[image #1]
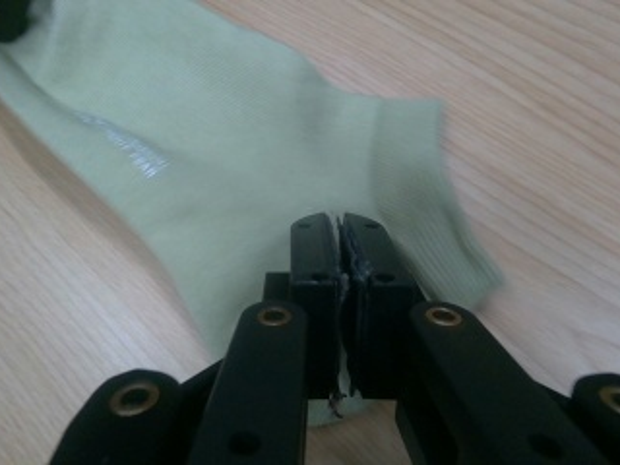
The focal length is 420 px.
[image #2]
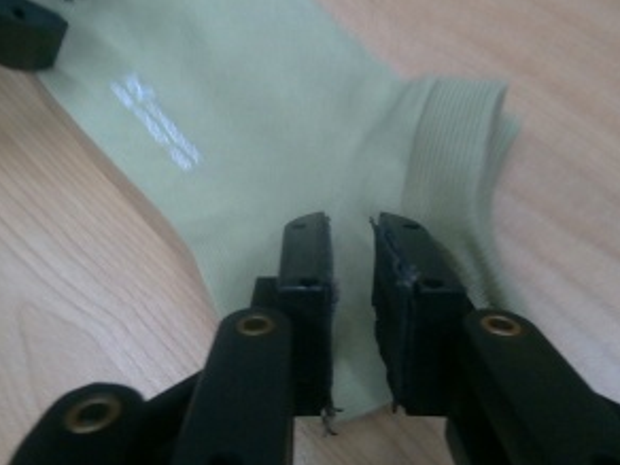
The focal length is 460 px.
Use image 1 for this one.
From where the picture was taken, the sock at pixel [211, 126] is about 11.6 cm away.
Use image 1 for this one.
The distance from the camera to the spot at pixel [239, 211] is 10.1 cm.
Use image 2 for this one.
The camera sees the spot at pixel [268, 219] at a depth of 11.0 cm.
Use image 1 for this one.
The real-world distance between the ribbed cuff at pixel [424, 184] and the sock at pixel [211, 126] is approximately 6.0 cm.
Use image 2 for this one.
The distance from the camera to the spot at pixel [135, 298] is 12.9 cm.
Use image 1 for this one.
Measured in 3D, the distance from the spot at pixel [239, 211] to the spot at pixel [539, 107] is 9.8 cm.
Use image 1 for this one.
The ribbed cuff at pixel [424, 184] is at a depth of 10.0 cm.
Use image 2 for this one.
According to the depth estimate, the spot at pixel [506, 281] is 9.9 cm from the camera.
